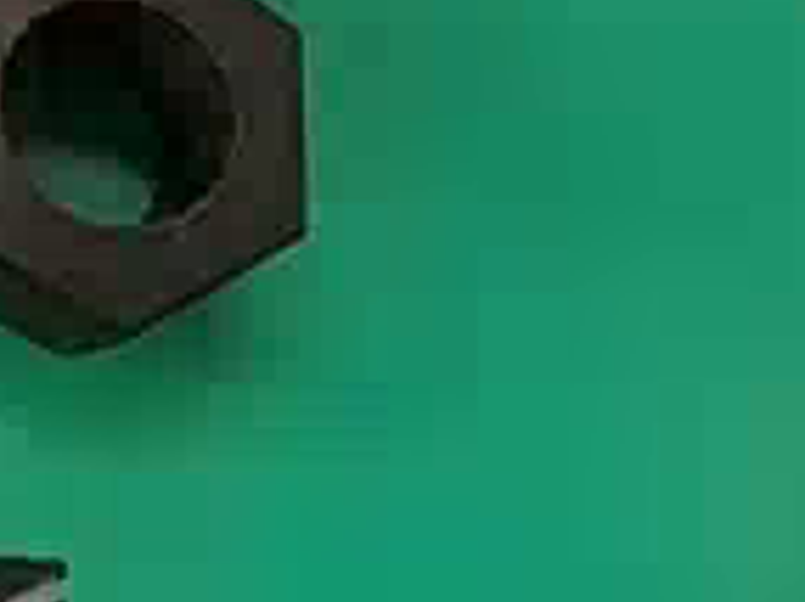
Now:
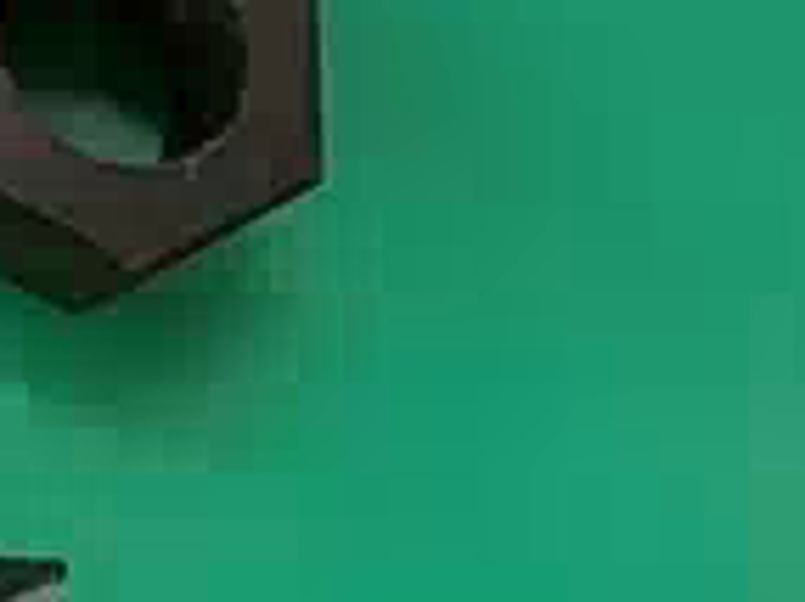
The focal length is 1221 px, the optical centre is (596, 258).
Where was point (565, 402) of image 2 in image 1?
[538, 427]
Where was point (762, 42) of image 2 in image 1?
[731, 74]
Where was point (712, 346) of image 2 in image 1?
[679, 370]
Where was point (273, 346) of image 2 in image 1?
[259, 381]
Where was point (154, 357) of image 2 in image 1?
[147, 395]
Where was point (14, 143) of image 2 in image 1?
[17, 212]
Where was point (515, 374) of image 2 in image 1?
[489, 402]
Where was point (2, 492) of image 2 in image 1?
[4, 527]
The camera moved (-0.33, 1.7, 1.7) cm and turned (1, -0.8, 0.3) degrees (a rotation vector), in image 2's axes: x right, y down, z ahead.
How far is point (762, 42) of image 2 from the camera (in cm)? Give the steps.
Match in image 1: (731, 74)
Lens distortion: small
With the camera's turn undone = (731, 74) rotated by (-1, 0.8, -0.3) degrees = (747, 95)
Parallax in y = 95 − 42 = 53 px
Pixels from centre = 95 − 258 = -163 px
Depth = (focal length × move down − pixels from centre × move ahead) / parallax = (1221 × 1.7 − (-163) × 1.7) / 53 = (2075.7 − (-277.1)) / 53 = 2352.8 / 53 = 44.4 cm
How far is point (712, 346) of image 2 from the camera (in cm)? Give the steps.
Match in image 1: (679, 370)
Lens distortion: small
With the camera's turn undone = (679, 370) rotated by (-1, 0.8, -0.3) degrees = (697, 391)
Parallax in y = 391 − 346 = 45 px
Pixels from centre = 391 − 258 = 133 px
Depth = (focal length × move down − pixels from centre × move ahead) / parallax = (1221 × 1.7 − 133 × 1.7) / 45 = (2075.7 − 226.1) / 45 = 1849.6 / 45 = 41.1 cm
